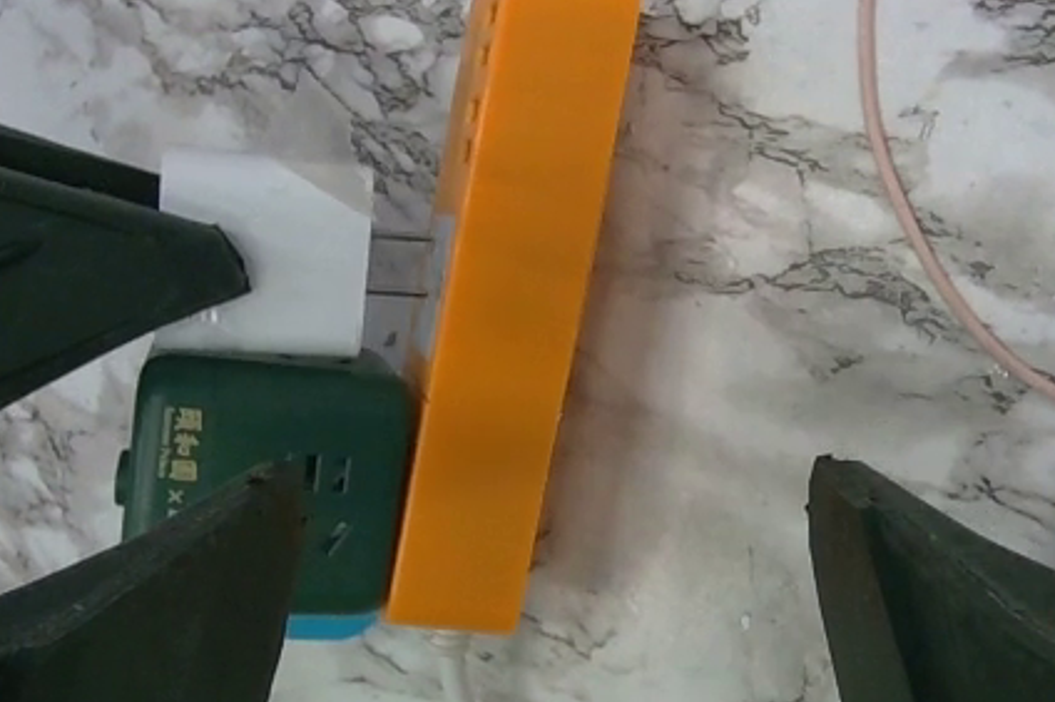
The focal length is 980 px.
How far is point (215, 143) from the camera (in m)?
0.337
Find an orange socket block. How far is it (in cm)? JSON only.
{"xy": [548, 51], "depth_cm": 21.3}
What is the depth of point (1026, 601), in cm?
8.9
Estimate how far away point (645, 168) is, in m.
0.253
